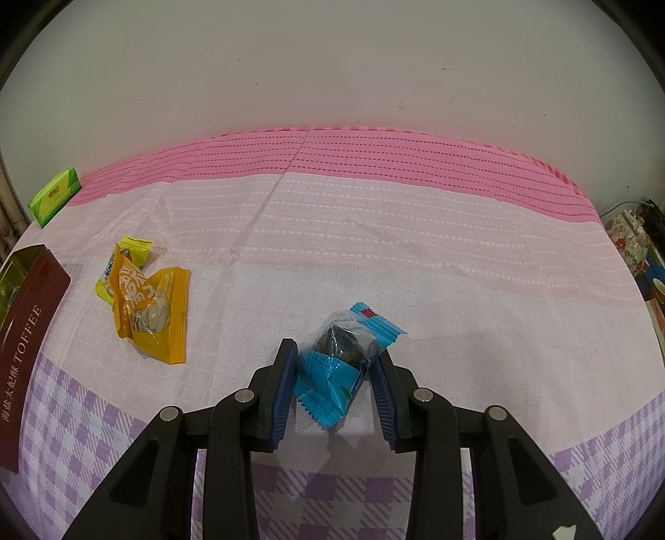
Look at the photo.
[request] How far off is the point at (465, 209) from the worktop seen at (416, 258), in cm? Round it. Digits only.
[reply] 9
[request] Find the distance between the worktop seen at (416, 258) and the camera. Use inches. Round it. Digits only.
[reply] 7
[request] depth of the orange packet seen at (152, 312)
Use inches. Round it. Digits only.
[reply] 5
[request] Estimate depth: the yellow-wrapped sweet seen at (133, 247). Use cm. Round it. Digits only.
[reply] 16
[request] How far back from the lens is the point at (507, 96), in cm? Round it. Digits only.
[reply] 23
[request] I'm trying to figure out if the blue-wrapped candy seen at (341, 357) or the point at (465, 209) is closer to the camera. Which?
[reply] blue-wrapped candy seen at (341, 357)
